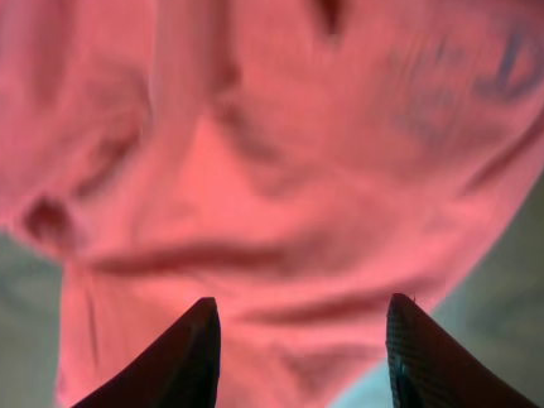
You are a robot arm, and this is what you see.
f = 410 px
In gripper-forward terms, how far away is the red fabric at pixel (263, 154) from the tips?

13.6 cm

gripper has to go right for the red fabric? Reply YES or NO.

NO

